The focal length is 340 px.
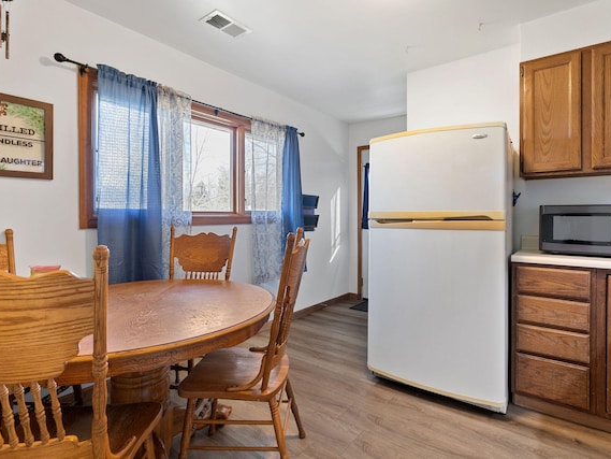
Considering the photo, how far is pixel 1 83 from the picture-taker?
1.86 m

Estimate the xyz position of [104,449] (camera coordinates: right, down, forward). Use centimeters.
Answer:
(-52, 57, 88)

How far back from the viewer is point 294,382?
2.37 m

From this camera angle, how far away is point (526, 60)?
2.23 m

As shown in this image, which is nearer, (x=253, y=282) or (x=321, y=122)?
(x=253, y=282)

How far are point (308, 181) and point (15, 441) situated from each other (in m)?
3.47

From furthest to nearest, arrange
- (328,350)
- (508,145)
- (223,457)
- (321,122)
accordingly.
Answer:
(321,122)
(328,350)
(508,145)
(223,457)

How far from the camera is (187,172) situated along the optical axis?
273cm

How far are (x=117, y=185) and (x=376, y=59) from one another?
223cm

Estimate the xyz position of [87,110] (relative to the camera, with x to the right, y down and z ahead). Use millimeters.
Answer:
(-1388, -760, 2178)

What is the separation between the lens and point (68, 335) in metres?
0.79

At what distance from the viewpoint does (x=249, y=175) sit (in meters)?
3.27

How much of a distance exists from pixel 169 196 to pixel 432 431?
229 centimetres

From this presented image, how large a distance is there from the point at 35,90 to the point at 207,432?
2.15m

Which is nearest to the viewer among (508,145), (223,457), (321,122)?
(223,457)

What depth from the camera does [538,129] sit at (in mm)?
2129

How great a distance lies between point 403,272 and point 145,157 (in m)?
1.93

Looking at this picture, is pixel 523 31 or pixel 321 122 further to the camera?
pixel 321 122

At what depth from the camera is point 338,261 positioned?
4619 mm

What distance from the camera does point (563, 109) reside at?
2047 mm

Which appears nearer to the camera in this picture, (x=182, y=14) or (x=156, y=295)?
(x=156, y=295)

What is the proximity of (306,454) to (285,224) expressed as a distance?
7.27ft

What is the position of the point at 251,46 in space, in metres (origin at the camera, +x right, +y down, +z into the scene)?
(-0.42, -1.42, 2.63)
